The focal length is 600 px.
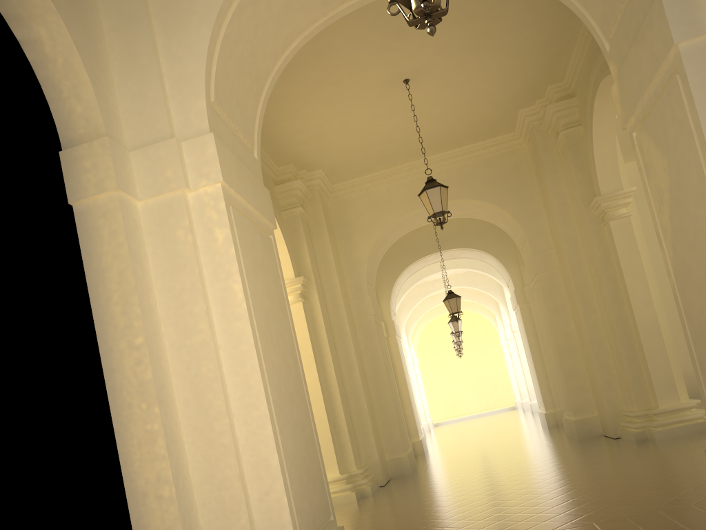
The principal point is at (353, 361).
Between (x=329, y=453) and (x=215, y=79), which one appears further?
(x=329, y=453)

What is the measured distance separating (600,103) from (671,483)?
6308 mm

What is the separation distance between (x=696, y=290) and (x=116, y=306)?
15.5 feet

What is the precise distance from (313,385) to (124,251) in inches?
270

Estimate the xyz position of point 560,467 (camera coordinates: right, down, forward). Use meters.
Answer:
(3.24, 1.65, 9.42)

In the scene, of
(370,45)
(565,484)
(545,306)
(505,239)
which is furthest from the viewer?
(505,239)

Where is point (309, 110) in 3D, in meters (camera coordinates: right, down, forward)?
(-0.73, -4.18, 10.07)

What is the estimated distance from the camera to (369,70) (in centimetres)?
928

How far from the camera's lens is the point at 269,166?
1155 centimetres

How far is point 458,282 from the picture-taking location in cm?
2650

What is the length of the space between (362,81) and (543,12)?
280 centimetres

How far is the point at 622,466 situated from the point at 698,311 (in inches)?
149

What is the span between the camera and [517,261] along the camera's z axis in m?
17.2

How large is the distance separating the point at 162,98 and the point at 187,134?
0.35 metres

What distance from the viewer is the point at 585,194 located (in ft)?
35.9

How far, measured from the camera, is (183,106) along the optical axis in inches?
200

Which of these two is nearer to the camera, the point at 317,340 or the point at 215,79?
the point at 215,79

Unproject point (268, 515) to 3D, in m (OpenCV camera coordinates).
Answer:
(-0.67, 1.21, 4.76)

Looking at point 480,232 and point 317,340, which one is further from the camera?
point 480,232

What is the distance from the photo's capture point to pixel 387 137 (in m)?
11.7

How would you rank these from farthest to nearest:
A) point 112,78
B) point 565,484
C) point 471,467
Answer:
1. point 471,467
2. point 565,484
3. point 112,78

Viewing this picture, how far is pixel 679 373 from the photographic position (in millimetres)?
10500

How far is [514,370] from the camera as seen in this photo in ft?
97.1
